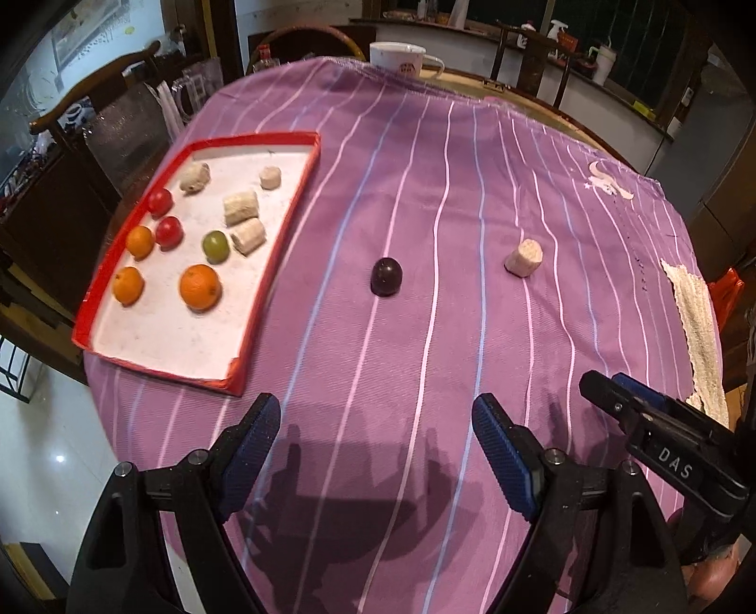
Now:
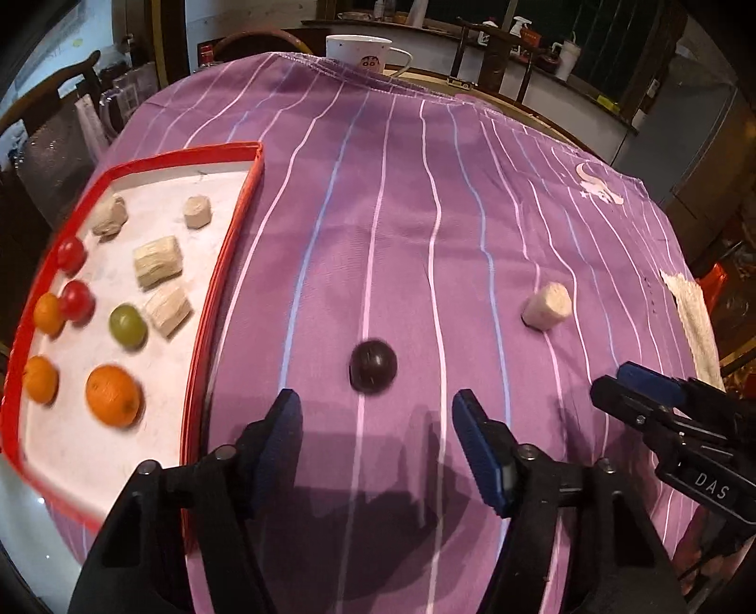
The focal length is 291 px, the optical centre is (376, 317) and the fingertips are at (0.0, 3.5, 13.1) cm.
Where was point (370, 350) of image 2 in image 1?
[384, 262]
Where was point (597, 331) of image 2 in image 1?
[576, 290]
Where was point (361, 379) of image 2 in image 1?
[376, 280]
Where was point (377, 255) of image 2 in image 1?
[398, 213]
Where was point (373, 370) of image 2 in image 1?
[385, 274]
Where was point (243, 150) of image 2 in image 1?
[304, 137]
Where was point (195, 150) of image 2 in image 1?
[266, 134]
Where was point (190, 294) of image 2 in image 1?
[266, 228]
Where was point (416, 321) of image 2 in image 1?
[420, 256]
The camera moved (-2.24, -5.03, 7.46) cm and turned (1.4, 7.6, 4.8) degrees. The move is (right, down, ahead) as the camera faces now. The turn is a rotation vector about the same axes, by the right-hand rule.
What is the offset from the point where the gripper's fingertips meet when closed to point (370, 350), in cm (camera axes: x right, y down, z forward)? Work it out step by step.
Same point in image 1: (384, 262)
Lens distortion: small
Without the rotation = (384, 262) rotated by (-1.4, -7.6, -4.8) degrees = (341, 270)
Disparity in y = 270 - 350 = -80 px
Pixels from centre = 270 - 317 = -47 px
Depth = (focal length × move down - pixels from centre × move ahead) / disparity = (291 × (-5.03) - (-47) × 7.46) / (-80) = (-1463.73 - (-350.62)) / (-80) = -1113.11 / (-80) = 13.9 cm
Right of the camera = (x - centre x) × depth / focal length = (370 - 376) × 13.9 / 291 = -0.3 cm
Down from the camera = (y - centre y) × depth / focal length = (350 - 317) × 13.9 / 291 = 1.6 cm
Offset = (right, down, depth) - fingertips = (-0.3, 1.6, 13.9) - (0.0, 3.5, 13.1) = (-0.3, -1.9, 0.8) cm
Between the fingers? maybe
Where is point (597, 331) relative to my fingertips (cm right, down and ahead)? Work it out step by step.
Same point in image 1: (576, 290)
Lens distortion: too large to triangulate
Estimated depth ≈ 19.4 cm
Right of the camera ≈ 18.6 cm
Down from the camera ≈ 1.1 cm
Offset = (right, down, depth) - fingertips = (18.6, 1.1, 19.4) - (0.0, 3.5, 13.1) = (18.6, -2.4, 6.3) cm
Between the fingers? no
